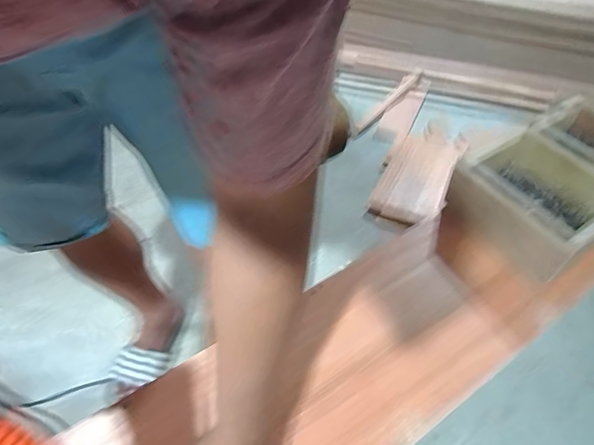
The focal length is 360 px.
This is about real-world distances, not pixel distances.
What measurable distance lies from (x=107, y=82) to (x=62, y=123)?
10.0cm

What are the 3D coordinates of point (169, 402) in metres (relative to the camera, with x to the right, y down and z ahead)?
(-0.160, 0.231, 0.483)

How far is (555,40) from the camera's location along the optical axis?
148.2 cm

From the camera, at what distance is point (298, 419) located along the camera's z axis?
46.4 cm

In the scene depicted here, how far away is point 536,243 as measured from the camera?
482 millimetres

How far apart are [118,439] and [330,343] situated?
28.9 cm

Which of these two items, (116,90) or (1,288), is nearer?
(116,90)

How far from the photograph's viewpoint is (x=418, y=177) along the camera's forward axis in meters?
1.196

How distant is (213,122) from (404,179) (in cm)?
109.0

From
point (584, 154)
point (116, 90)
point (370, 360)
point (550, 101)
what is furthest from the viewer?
point (550, 101)

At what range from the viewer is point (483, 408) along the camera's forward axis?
80.5cm

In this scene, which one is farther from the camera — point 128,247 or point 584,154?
point 128,247

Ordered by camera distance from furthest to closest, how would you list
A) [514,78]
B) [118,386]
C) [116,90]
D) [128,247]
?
[514,78] > [118,386] > [128,247] > [116,90]

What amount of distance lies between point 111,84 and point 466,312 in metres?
0.559

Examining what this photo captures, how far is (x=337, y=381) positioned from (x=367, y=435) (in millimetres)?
72

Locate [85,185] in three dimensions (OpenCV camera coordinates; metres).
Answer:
(-0.299, -0.052, 0.554)

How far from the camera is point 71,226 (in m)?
0.583

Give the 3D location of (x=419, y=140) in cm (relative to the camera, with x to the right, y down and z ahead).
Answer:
(48.0, -31.8, 137.4)

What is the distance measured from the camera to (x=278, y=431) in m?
0.459

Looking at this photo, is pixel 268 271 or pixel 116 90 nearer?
pixel 268 271

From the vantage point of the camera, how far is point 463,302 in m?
0.543

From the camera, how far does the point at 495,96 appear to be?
4.871 feet

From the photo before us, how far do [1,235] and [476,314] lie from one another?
0.711m
